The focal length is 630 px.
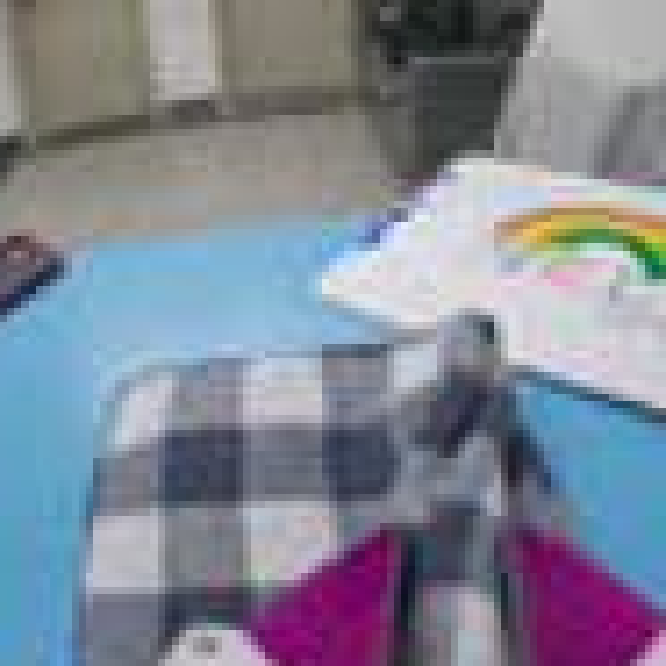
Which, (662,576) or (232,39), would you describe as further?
(232,39)

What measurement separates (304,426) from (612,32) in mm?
797

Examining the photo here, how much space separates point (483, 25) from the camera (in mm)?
2703

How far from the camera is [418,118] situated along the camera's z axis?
64.06 inches

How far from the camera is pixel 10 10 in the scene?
9.990 ft

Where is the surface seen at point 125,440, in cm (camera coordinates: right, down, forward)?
(-8.4, 4.3, 24.0)

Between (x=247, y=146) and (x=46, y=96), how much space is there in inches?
61.52

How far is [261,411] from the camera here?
0.781ft

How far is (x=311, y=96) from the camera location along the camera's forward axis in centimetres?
354.7

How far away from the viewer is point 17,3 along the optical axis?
10.166 ft

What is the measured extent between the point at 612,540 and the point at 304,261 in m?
0.269

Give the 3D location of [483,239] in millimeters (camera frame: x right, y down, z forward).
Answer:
(100, -62, 410)

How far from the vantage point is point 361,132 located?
10.200ft

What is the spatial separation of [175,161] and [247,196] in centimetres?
66.5

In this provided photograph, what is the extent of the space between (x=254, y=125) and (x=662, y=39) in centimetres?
291.8

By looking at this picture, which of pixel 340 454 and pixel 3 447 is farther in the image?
pixel 3 447

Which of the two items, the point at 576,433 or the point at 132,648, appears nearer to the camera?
the point at 132,648

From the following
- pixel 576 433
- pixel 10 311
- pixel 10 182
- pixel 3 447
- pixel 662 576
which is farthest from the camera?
pixel 10 182

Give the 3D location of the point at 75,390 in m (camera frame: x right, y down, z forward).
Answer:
(-0.150, 0.035, 0.340)

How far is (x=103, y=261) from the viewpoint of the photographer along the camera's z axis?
449mm

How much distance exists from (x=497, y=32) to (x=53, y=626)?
2.317 metres

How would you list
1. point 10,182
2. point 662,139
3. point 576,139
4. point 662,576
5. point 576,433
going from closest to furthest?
point 662,576 < point 576,433 < point 662,139 < point 576,139 < point 10,182

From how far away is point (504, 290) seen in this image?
1.194 ft
